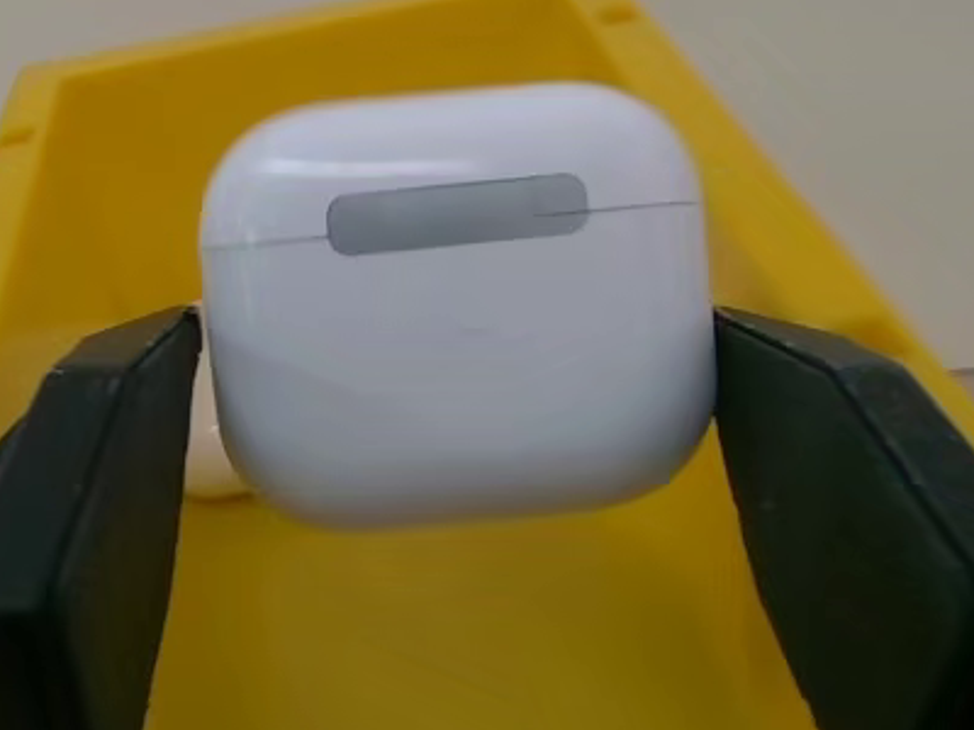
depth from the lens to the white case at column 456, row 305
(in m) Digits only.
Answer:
0.089
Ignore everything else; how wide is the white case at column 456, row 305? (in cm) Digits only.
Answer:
4.9
